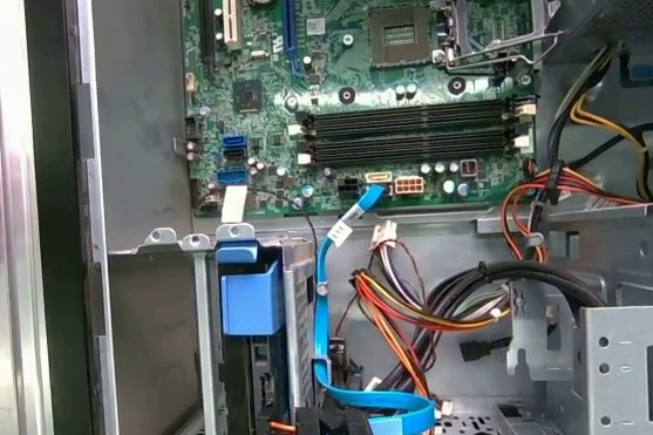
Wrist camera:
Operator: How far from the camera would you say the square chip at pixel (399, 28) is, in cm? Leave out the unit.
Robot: 32.0
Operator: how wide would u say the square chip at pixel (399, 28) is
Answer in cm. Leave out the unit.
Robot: 3.9
